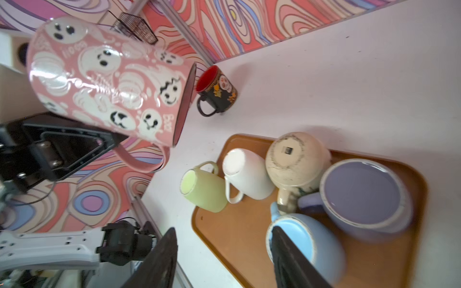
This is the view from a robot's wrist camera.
Input: Tell me how to nudge the arm so it's aiming right at the pink mug at (103, 79). Report lengths in inches. Roughly is fine.
Output: 4 to the left / 3 up
Input: distance gripper fingertips→the light blue ceramic mug at (312, 238) (inches)? Roughly is fine.
Output: 6
Input: From the camera, how far is the cream mug at (245, 174) (inches)? Roughly is fine.
Output: 12
Input: Looking down from my wrist, is the handle at (234, 200) off to my left?
Output: no
Input: How far are the fingers' ends from the brown tray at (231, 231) (inches)? Roughly is fine.
Output: 12
Input: From the tips of the fingers, how far forward along the approach axis is the handle at (234, 200) (inches)? Roughly is fine.
Output: 8
Input: Determine if the end effector, advanced 2.1 inches along its pointing direction, would still be short of the pink mug at (103, 79).
Output: yes
